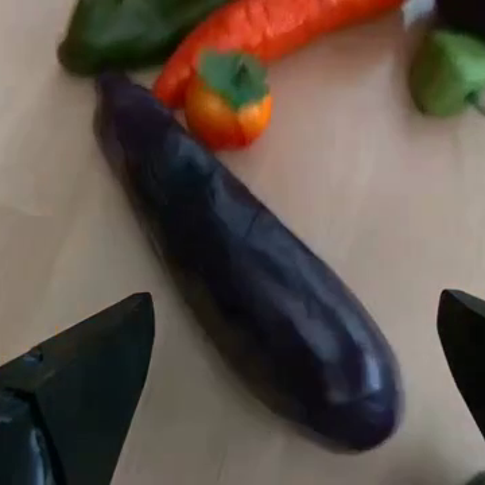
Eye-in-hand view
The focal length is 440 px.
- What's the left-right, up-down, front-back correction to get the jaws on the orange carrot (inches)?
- Left 0.2 inches, up 3.0 inches and forward 3.8 inches.
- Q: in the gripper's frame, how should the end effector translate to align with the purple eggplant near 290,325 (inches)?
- Right 0.1 inches and down 0.4 inches.
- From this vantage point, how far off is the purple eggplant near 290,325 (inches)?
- Roughly 4.9 inches.
